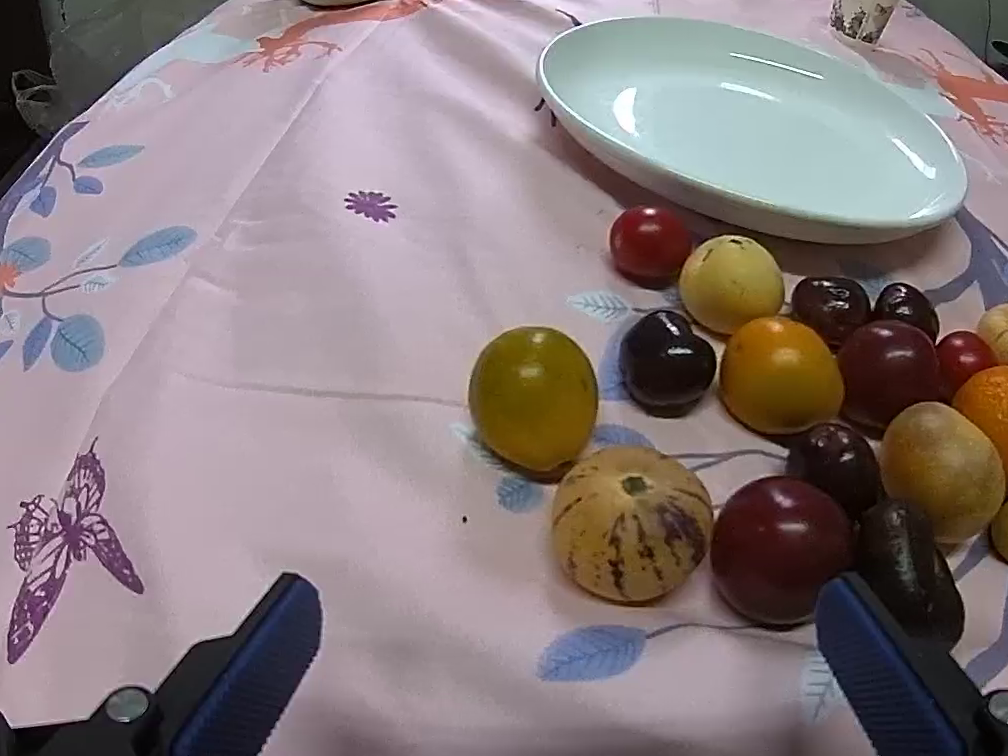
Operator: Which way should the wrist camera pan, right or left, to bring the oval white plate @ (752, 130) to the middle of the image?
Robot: right
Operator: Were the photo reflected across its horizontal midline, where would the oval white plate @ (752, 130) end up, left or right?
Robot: right
